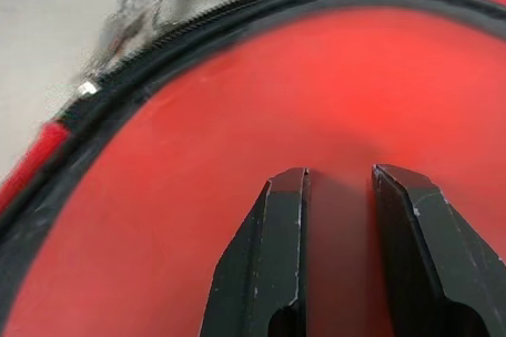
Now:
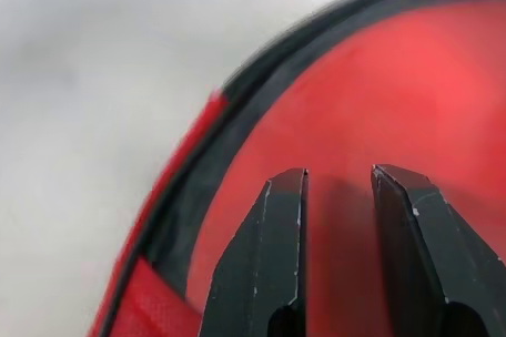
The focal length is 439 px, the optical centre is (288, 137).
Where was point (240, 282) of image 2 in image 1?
on the gripper
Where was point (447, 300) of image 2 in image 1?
on the gripper
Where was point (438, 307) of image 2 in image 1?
on the gripper
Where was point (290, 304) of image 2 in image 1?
on the gripper
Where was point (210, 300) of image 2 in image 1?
on the gripper
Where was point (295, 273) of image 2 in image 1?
on the gripper
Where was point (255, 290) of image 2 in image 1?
on the gripper
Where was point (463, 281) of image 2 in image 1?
on the gripper
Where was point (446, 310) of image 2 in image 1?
on the gripper
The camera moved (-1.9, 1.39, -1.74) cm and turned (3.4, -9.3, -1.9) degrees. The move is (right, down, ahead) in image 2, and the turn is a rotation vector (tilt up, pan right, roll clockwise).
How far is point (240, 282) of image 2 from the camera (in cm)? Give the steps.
Same point in image 1: it moves with the camera, so can't triangulate
Depth by eye ≈ 6.5 cm
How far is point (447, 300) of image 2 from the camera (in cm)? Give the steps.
Same point in image 1: it moves with the camera, so can't triangulate
Depth by eye ≈ 6.1 cm
